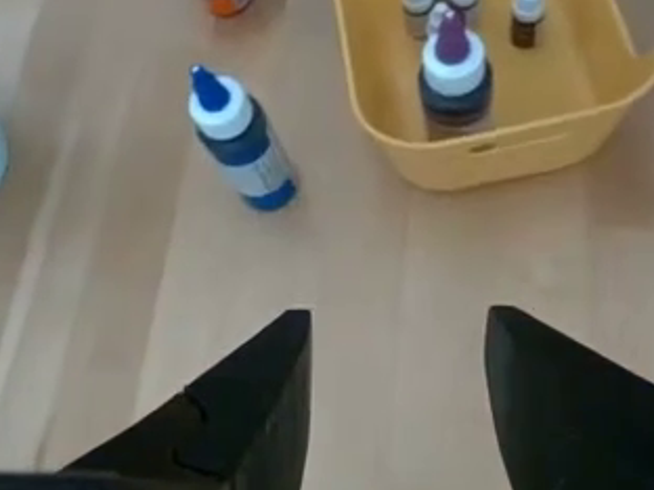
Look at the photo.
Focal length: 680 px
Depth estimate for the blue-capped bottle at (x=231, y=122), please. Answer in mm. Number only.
314

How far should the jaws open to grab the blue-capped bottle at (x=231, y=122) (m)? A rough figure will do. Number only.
0.03

